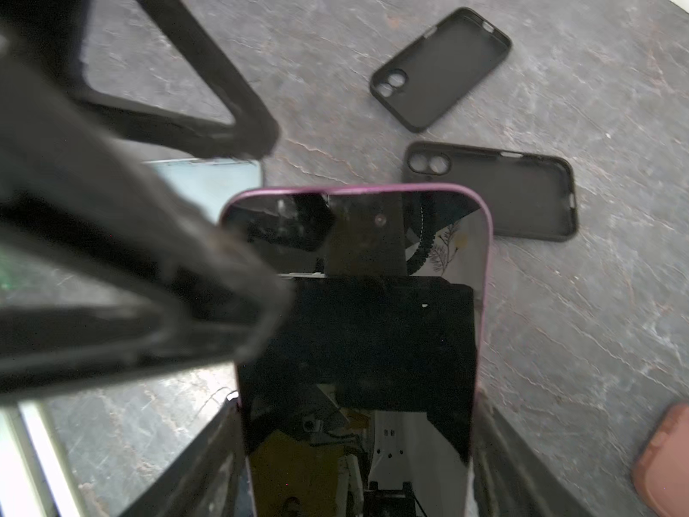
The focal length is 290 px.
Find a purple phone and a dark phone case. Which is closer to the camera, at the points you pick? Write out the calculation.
Purple phone: pixel (359, 384), depth: about 9.3 cm
Dark phone case: pixel (448, 60), depth: about 30.2 cm
Depths: 9.3 < 30.2
Closer to the camera: purple phone
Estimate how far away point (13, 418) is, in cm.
20.9
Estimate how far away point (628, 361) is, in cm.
22.4
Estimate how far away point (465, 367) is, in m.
0.09
